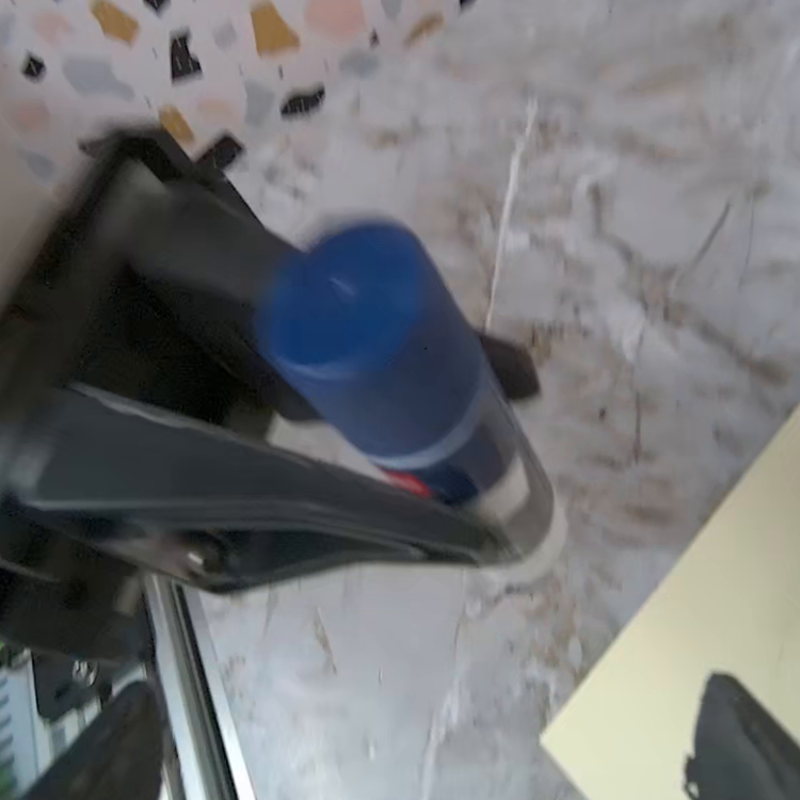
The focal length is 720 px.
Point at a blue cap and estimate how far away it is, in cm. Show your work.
Pixel: (370, 345)
Endpoints: (311, 247), (428, 447)
Span in the image = √((428 - 311)² + (447 - 247)²) = 232 px
Actual span ≈ 3.1 cm
Depth = focal length × actual span / span in the image = 720 × 3.1 / 232 = 9.6 cm
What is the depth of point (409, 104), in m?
0.61
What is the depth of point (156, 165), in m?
0.17
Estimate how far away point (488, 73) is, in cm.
60.1
